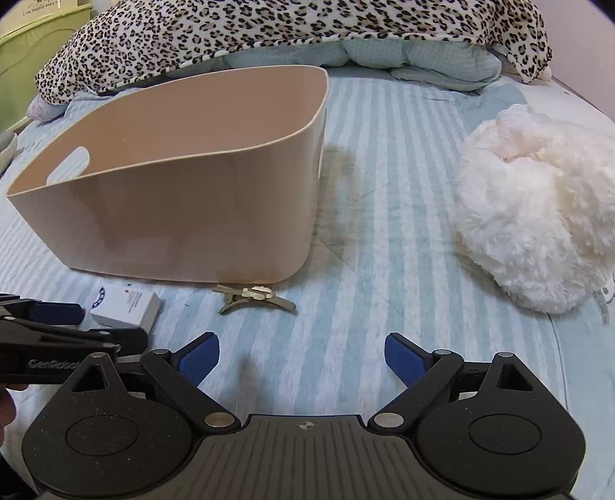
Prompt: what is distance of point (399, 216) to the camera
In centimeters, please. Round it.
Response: 25

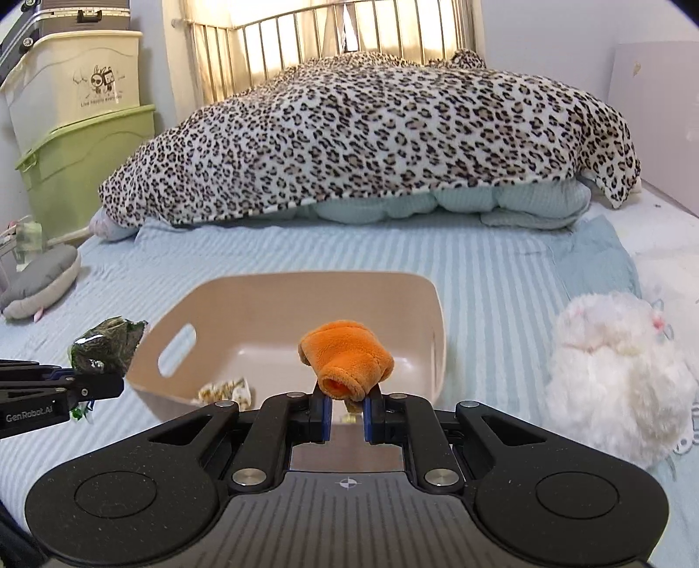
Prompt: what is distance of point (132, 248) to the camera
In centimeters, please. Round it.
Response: 85

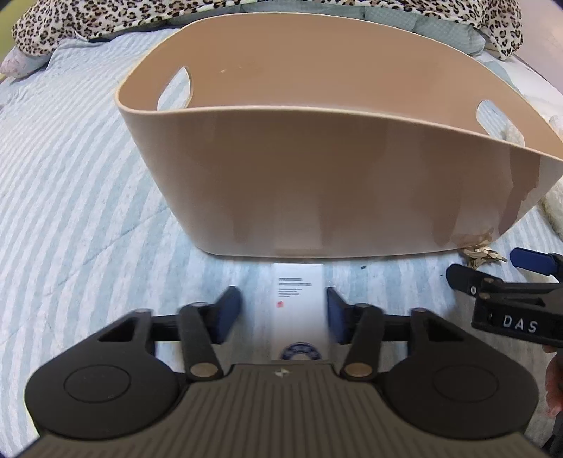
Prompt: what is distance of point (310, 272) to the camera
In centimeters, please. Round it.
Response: 16

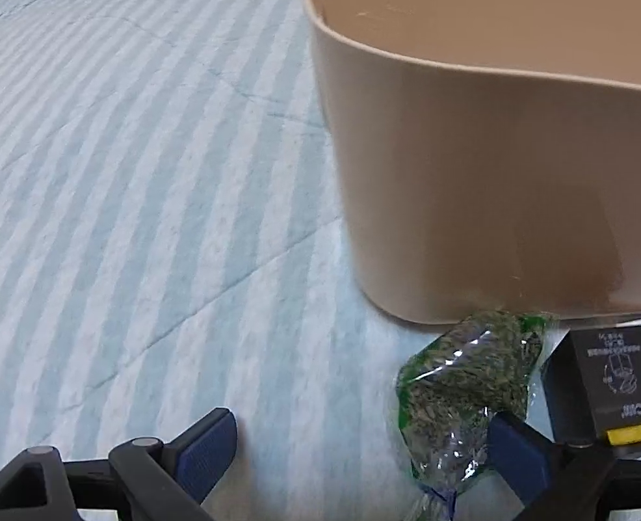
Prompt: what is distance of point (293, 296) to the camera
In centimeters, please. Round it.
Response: 19

